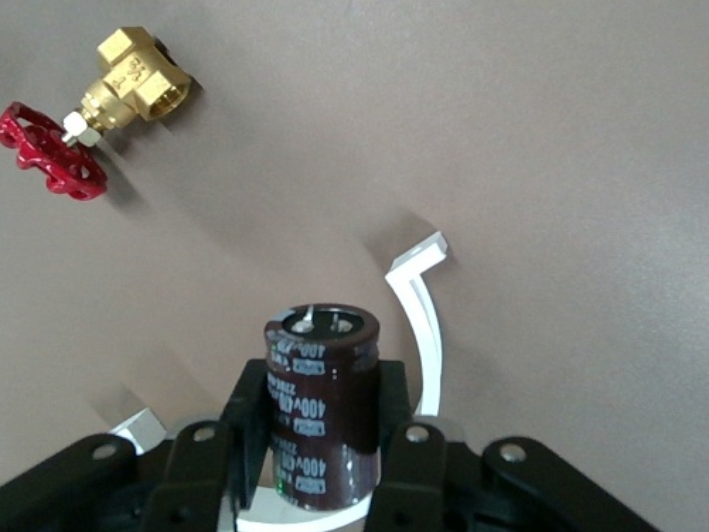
Say the depth of the red handwheel. I need it in cm. Just the number. If it isn't there, say "none".
22.2
Looking at this photo, what's the depth of the dark brown electrolytic capacitor in cm? Just the number. If it isn't there, say "none".
13.2
